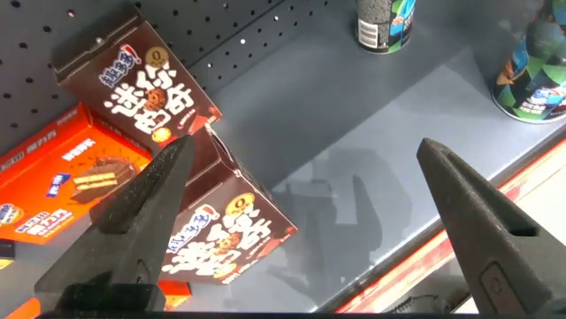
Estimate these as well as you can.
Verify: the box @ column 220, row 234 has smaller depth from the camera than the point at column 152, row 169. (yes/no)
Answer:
No
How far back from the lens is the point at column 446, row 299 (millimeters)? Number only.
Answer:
960
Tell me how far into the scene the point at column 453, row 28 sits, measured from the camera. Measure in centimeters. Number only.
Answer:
34.0
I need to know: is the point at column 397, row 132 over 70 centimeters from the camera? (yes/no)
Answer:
No
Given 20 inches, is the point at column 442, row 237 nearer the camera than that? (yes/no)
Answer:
Yes
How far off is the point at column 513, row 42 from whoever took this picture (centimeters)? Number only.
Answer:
31.3
